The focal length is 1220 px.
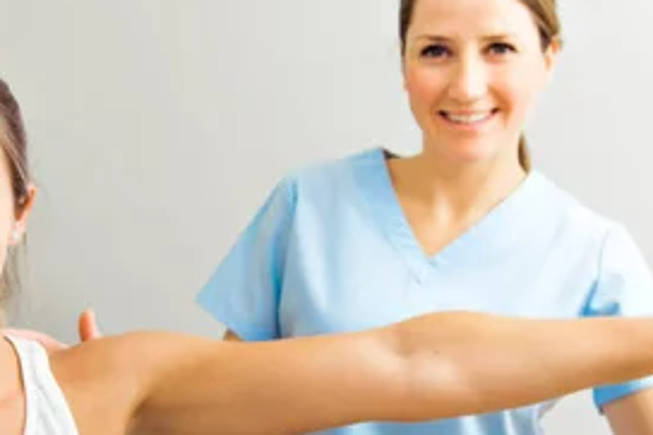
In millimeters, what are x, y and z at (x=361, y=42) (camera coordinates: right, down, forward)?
(66, -342, 2418)

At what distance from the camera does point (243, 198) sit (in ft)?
8.56

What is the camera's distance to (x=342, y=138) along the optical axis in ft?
8.02

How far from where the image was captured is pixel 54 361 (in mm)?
1263

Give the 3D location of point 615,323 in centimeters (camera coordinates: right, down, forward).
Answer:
(29, 11, 124)

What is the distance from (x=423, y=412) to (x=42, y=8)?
198 cm

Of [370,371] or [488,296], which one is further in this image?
[488,296]

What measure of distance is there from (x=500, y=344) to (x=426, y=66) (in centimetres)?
37

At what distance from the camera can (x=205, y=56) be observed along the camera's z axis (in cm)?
264

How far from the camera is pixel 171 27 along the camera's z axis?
2691 millimetres

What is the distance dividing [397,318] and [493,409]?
246mm

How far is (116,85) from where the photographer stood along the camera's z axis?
9.15 ft

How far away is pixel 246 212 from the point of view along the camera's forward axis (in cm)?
261

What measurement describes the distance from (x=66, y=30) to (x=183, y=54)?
0.37m

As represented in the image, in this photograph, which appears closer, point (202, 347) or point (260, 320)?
point (202, 347)

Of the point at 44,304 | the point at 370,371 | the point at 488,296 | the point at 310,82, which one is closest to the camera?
the point at 370,371

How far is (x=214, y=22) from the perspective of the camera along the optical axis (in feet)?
8.60

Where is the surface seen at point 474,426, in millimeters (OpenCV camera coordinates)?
(167, 238, 1389)

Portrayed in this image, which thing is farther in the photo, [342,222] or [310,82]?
[310,82]

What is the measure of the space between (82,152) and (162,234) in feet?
0.99

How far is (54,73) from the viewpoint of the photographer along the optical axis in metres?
2.90

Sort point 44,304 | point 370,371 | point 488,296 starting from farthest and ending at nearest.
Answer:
point 44,304, point 488,296, point 370,371

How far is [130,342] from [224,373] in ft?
0.35
